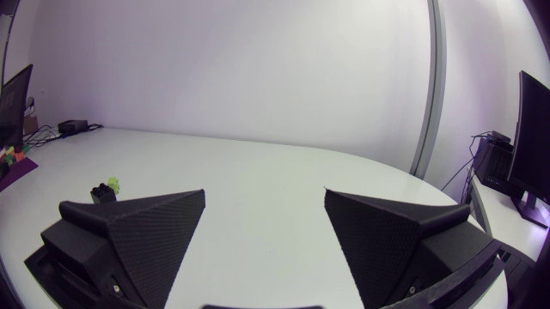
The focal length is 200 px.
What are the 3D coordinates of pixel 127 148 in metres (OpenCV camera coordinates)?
(-0.521, 0.016, 0.593)

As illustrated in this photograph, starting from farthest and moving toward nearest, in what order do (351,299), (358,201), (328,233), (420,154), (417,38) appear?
(417,38), (420,154), (328,233), (351,299), (358,201)

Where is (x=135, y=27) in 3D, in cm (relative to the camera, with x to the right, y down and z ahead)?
(-64.5, -57.3, 66.0)

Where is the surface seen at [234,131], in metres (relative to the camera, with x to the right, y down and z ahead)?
(-0.140, -0.053, 0.808)

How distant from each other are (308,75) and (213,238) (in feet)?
2.14

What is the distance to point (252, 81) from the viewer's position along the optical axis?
73.8cm

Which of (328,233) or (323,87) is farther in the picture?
(323,87)

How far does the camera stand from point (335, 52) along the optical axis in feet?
2.23

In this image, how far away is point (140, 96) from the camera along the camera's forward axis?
2.546ft

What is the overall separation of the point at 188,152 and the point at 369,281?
25.60 inches

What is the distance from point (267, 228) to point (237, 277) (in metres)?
0.12

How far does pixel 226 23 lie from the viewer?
66.4 cm

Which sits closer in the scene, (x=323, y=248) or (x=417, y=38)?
(x=323, y=248)

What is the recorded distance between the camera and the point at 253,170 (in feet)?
1.78

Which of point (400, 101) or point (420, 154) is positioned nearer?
point (420, 154)

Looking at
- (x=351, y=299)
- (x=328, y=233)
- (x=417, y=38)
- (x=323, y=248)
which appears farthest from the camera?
(x=417, y=38)

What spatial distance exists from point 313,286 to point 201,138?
27.41 inches

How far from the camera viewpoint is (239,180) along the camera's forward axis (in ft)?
1.58

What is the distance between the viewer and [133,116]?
809mm

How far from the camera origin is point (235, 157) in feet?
2.04

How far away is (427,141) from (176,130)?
1.02 m

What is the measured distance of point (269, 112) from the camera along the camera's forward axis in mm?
775

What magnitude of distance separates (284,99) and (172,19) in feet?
2.04
